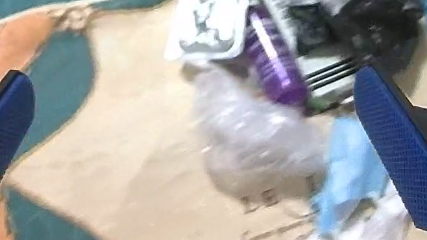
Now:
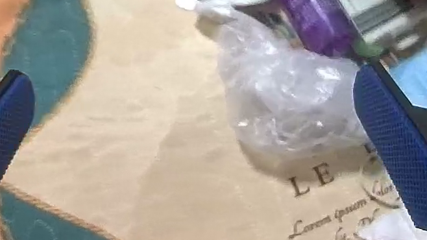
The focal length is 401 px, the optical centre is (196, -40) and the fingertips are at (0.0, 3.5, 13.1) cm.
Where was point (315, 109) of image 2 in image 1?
[263, 143]
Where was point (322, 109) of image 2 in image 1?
[269, 143]
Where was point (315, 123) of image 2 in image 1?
[263, 154]
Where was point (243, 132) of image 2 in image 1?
[206, 158]
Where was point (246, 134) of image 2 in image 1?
[209, 159]
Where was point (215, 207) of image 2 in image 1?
[180, 215]
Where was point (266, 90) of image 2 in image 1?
[226, 126]
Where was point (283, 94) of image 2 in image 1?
[239, 130]
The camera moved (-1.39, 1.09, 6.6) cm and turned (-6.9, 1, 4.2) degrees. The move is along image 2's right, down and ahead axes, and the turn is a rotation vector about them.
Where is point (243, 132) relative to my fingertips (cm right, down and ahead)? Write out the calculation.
Match in image 1: (206, 158)
Lens distortion: too large to triangulate
Estimated depth ≈ 19.7 cm
Right of the camera ≈ 2.5 cm
Down from the camera ≈ 9.1 cm
Offset = (right, down, depth) − fingertips = (2.5, 9.1, 19.7) − (0.0, 3.5, 13.1) = (2.5, 5.6, 6.6) cm
Between the fingers? no
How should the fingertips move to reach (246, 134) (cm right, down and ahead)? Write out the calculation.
Match in image 1: (209, 159)
Lens distortion: too large to triangulate
Estimated depth ≈ 19.6 cm
Right of the camera ≈ 2.6 cm
Down from the camera ≈ 9.2 cm
Offset = (right, down, depth) − fingertips = (2.6, 9.2, 19.6) − (0.0, 3.5, 13.1) = (2.6, 5.7, 6.5) cm
Between the fingers? no
